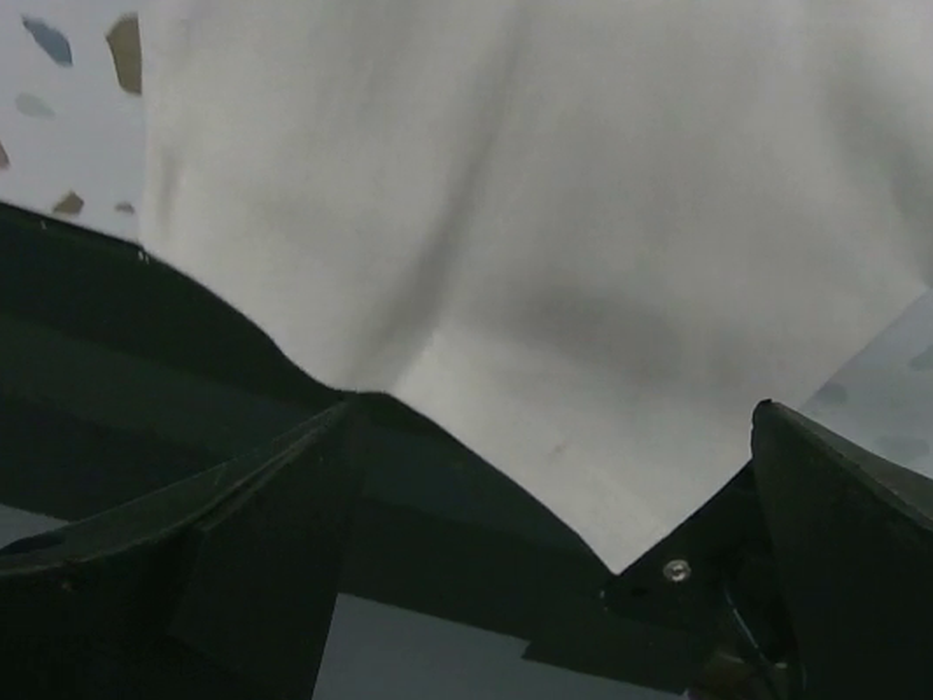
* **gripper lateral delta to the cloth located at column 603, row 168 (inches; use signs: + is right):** 0.4
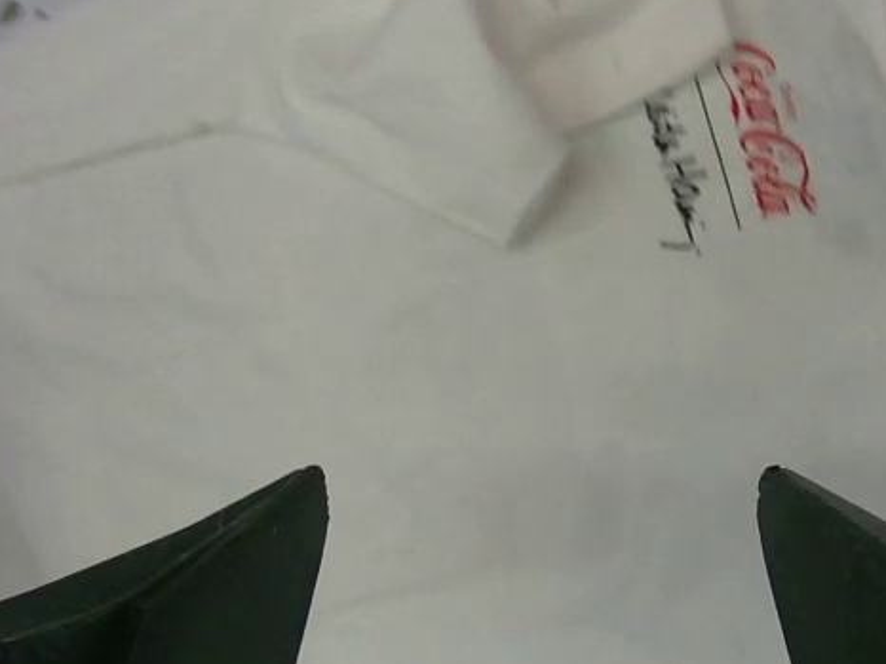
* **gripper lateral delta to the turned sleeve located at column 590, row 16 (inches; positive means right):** 0.7
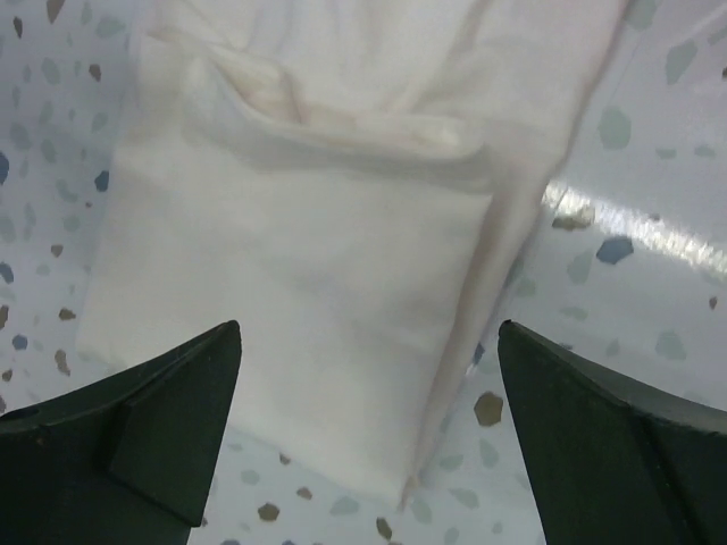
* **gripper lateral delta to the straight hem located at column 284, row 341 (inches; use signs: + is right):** -1.9
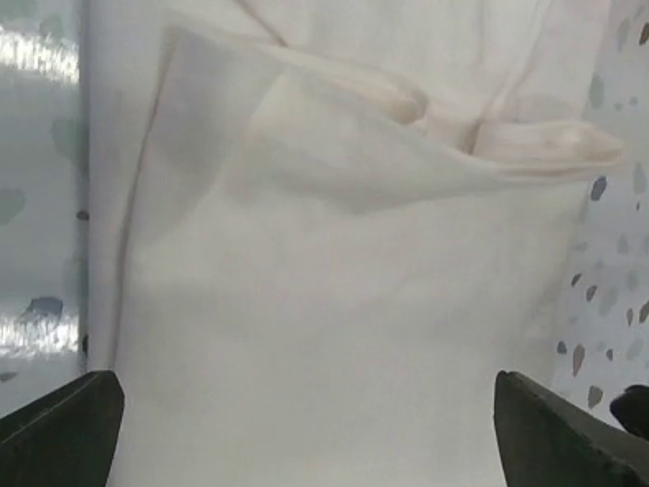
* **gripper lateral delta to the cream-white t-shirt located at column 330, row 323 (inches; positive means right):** 0.2
